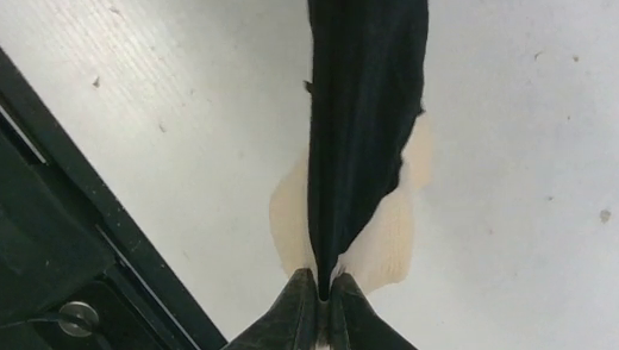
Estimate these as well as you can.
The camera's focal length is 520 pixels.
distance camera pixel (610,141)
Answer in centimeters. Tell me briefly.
The camera is 38.9 centimeters from pixel (610,141).
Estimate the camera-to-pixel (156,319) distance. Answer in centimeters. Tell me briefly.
I'd say 40.4 centimeters.
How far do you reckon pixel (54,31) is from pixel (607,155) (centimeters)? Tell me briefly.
About 40.5 centimeters apart.
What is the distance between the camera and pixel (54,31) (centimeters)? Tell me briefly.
Estimated at 34.4 centimeters.
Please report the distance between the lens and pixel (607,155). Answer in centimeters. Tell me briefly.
Roughly 39.2 centimeters from the viewpoint.
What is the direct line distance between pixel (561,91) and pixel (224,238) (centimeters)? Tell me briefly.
Close to 27.2 centimeters.
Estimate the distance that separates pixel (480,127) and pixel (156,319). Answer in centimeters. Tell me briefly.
About 28.9 centimeters.
